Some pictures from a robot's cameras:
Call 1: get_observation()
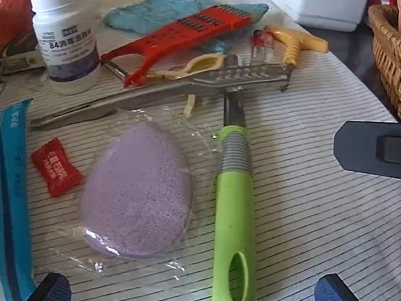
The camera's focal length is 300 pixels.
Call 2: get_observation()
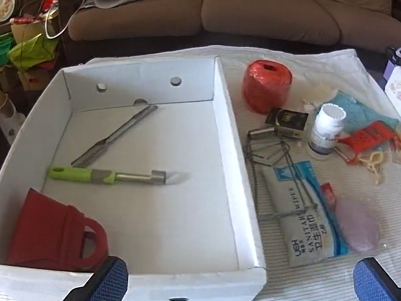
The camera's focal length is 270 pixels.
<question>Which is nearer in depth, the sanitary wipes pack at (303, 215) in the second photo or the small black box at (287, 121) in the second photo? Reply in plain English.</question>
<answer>Going with the sanitary wipes pack.</answer>
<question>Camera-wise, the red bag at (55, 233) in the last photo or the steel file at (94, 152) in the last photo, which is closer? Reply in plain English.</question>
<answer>The red bag is nearer.</answer>
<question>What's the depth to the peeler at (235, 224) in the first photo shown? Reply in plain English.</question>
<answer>Its depth is about 6.1 inches.</answer>
